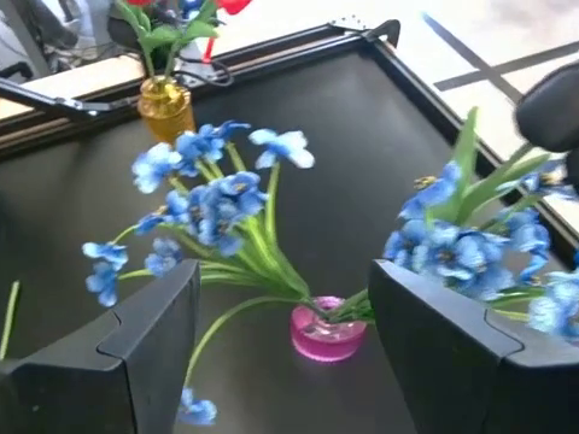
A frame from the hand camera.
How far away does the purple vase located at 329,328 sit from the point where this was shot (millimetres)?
360
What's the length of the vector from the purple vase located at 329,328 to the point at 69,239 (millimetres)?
371
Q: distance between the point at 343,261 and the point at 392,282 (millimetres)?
394
